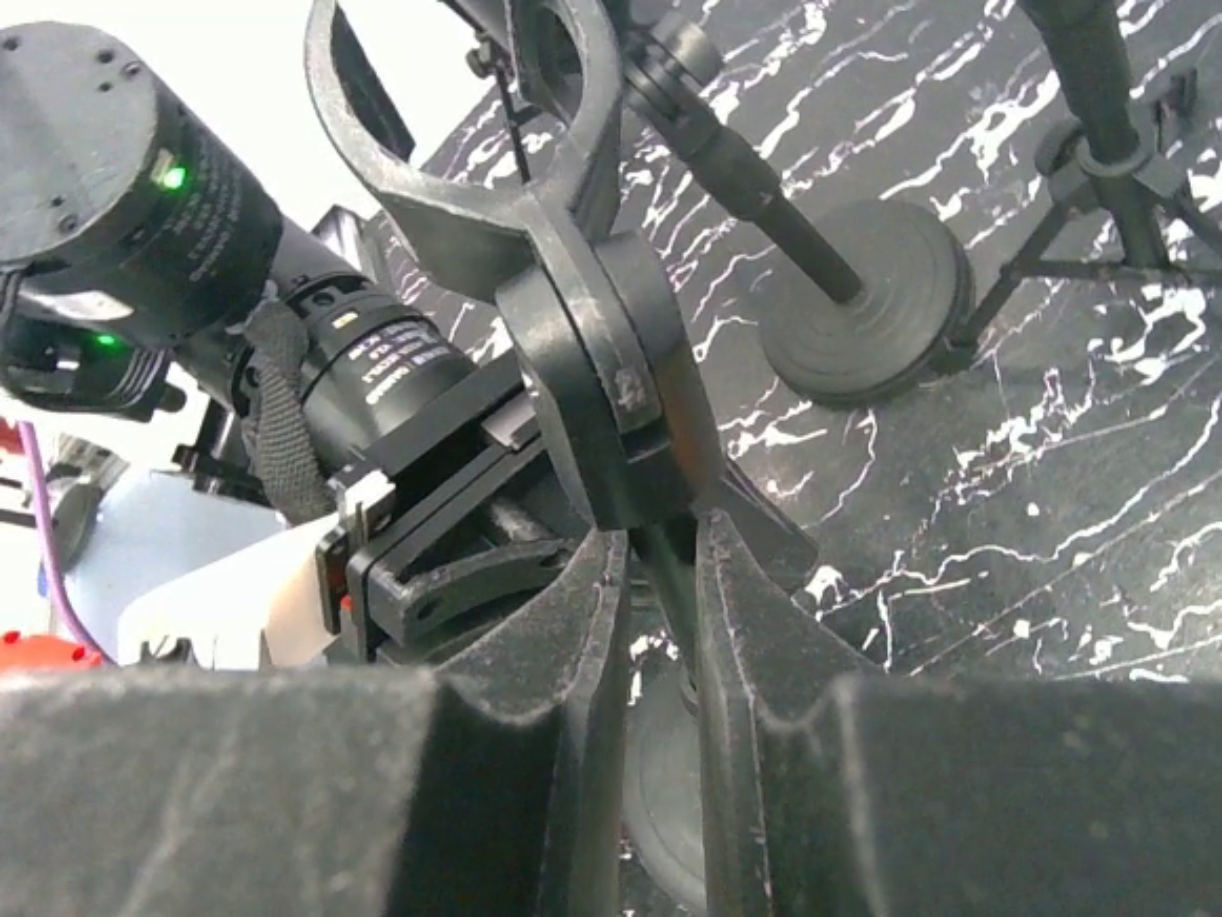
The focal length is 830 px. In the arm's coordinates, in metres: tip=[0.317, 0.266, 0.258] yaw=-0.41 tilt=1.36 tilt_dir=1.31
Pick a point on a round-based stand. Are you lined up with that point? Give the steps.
Round-based stand: at (844, 354)
Where the gripper would land if it went straight down: (1008, 683)
Offset right in the picture ≈ -0.047 m
Offset up in the picture ≈ 0.155 m
Picture right, in the arm's axes = (cos(yaw), sin(yaw)) = (cos(-0.41), sin(-0.41)) = (0.917, -0.399)
Picture up, in the arm's axes = (-sin(yaw), cos(yaw)) = (0.399, 0.917)
Move = offset right × picture right + offset up × picture up = -0.047 × (0.917, -0.399) + 0.155 × (0.399, 0.917) = (0.019, 0.161) m
New position = tip + move = (0.317, 0.266) + (0.019, 0.161) = (0.336, 0.427) m
Distance to move = √(0.019² + 0.161²) = 0.162 m
Lined up (within 0.02 m)? 0.162 ≥ 0.02, so no
